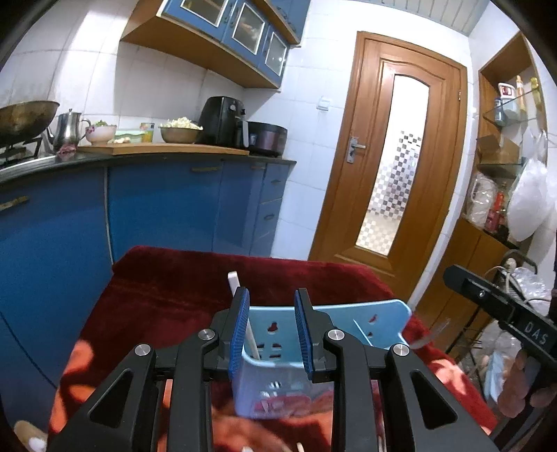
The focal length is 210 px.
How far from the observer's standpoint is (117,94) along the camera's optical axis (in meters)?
0.597

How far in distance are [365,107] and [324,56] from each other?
0.499 metres

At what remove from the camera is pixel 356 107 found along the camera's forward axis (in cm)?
115.1

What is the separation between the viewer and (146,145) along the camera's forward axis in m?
0.421

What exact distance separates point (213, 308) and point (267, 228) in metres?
1.156

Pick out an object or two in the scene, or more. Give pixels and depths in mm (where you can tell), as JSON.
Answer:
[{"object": "white plastic stick", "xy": [234, 281]}, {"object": "pale-blue slotted plastic caddy", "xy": [369, 320], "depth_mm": 217}]

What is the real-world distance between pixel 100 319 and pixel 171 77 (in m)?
1.175

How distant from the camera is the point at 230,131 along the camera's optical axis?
3.223 feet

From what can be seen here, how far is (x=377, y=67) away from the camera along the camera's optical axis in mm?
984

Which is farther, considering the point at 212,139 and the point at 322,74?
the point at 322,74

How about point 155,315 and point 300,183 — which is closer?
point 155,315

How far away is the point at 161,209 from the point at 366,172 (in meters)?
1.214

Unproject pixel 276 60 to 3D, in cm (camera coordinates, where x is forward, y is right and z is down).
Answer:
(108.2, 2.1, -119.6)

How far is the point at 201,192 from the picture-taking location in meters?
0.719

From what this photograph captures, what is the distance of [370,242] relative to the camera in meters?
1.400

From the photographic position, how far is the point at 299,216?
154.1cm

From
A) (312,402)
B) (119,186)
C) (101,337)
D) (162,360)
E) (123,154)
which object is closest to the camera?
(162,360)

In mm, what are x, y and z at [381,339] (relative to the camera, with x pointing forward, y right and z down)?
(230, 138, 130)
